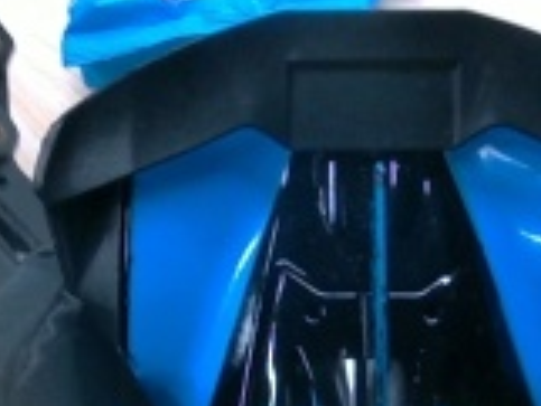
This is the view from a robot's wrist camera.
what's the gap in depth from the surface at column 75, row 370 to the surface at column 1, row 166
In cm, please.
5.5
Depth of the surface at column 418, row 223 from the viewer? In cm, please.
7.2
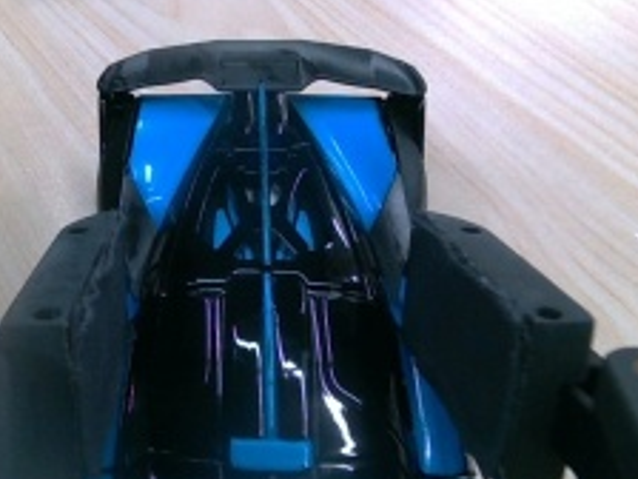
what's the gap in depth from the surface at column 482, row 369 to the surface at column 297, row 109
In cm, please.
5.0
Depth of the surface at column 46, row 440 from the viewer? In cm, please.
6.2
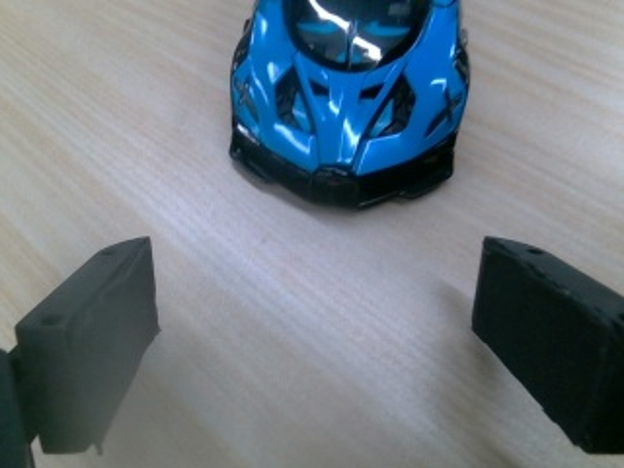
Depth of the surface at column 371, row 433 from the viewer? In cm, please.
10.2
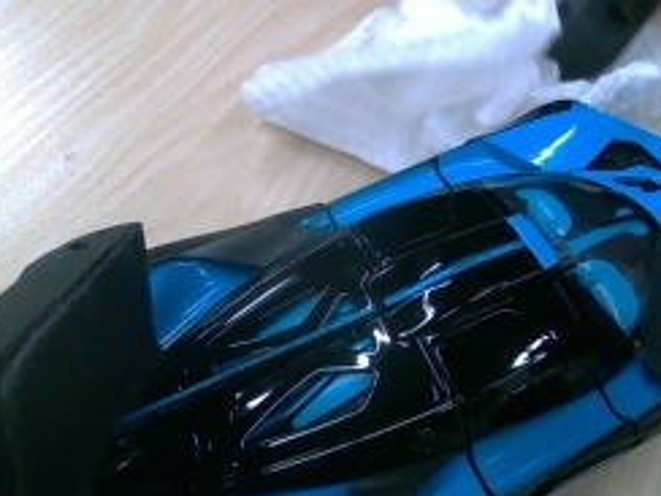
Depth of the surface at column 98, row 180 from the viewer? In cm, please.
15.1
